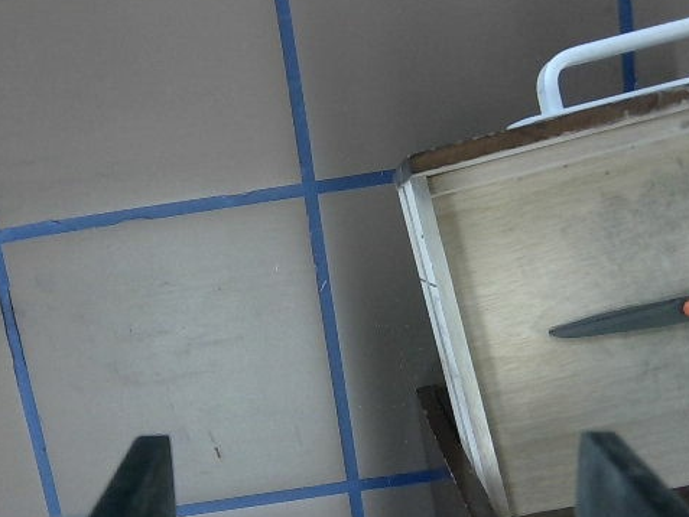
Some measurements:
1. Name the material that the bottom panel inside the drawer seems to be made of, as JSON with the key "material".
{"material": "wood"}
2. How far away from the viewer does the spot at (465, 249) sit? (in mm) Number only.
395
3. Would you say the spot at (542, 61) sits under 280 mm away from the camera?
Nope.
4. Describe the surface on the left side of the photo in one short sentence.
It is a flat grey surface divided into a grid by blue lines.
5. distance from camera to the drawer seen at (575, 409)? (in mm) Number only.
396
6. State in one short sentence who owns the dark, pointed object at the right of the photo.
I can't tell from the photo who owns that object.
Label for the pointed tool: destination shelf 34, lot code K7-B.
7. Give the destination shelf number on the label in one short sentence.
The destination shelf number is 34.
